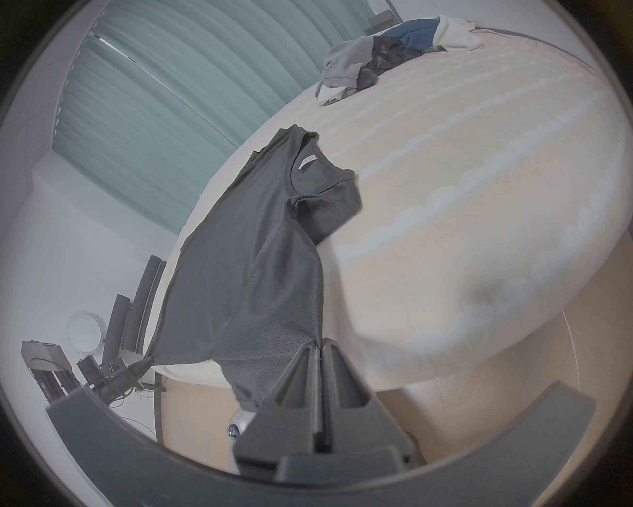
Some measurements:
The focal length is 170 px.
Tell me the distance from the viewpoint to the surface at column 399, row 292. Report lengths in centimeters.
9.6 centimeters.

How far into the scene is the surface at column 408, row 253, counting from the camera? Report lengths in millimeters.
102 millimeters.

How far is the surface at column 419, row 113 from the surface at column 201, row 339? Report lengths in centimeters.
41.2 centimeters.

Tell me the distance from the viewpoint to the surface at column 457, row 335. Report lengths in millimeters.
71 millimeters.

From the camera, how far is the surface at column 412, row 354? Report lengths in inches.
3.2 inches.

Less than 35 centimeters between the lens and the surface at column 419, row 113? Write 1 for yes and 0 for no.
1

